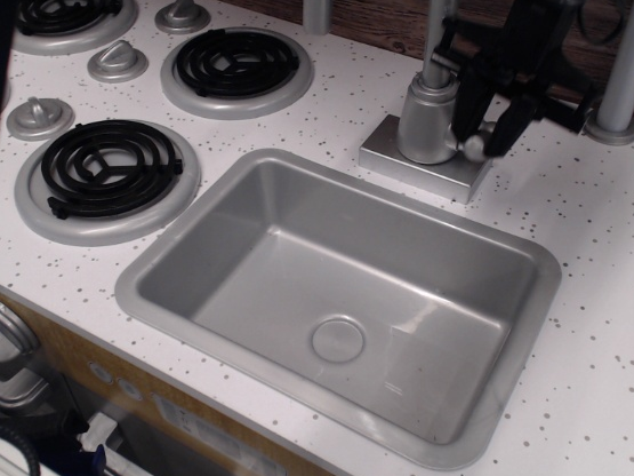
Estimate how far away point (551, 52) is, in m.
0.401
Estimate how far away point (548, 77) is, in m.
0.394
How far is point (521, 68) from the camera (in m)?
0.397
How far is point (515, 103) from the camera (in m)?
0.409
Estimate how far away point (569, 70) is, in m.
0.404
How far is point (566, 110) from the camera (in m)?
0.407
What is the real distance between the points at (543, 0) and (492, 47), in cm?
4.8
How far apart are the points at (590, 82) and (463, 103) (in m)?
0.074
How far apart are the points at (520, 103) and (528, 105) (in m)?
0.005
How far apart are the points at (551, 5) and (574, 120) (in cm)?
7.4
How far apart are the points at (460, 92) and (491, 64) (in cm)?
2.4
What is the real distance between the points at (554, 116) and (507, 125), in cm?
2.7
